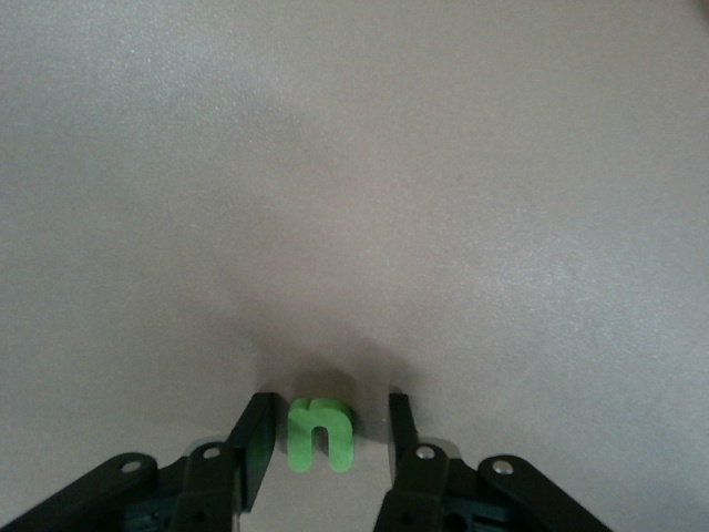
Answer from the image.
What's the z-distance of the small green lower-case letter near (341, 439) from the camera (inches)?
Approximately 5.8 in.
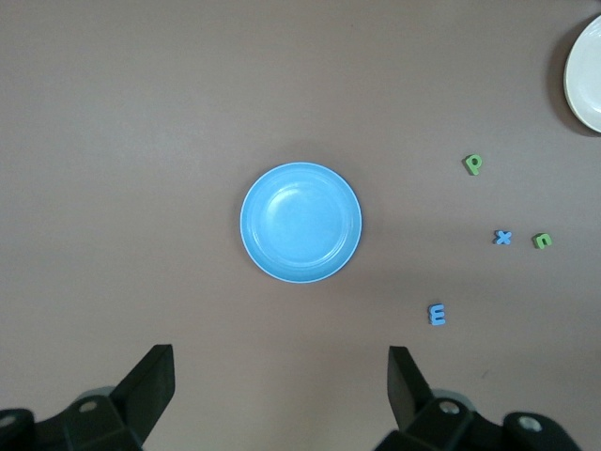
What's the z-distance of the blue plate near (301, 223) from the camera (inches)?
Approximately 24.4 in.
